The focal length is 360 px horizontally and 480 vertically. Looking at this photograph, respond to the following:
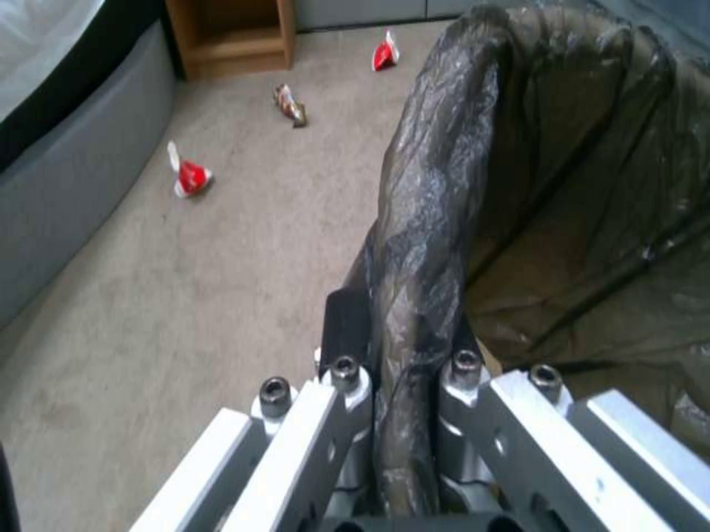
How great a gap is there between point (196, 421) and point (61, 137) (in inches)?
22.54

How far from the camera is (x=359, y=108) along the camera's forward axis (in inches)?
43.94

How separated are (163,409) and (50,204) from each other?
0.450 metres

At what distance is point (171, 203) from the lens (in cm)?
90.5

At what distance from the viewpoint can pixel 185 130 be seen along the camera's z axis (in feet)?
3.625

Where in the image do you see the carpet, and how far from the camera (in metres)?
(186, 295), 0.730 metres

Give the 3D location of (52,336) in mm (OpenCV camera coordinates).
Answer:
(-559, 89, 670)

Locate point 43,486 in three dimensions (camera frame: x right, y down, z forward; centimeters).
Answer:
(-44.0, 22.7, 51.2)

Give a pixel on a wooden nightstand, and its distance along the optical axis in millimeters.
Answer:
[233, 37], 1360 millimeters

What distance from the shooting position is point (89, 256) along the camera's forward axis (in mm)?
809

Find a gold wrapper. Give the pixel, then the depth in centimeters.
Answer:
(291,104), 111.3 centimeters

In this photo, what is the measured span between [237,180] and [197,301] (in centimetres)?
31.7

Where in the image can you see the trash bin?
(437, 207)

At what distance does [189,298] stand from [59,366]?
0.225m

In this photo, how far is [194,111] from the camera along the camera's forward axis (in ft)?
3.839

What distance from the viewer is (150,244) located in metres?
0.823

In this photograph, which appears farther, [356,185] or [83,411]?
[356,185]

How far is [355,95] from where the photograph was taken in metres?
1.168

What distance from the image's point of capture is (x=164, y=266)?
77.9cm

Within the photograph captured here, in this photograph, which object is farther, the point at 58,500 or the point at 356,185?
the point at 356,185

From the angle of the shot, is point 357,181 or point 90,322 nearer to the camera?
point 90,322
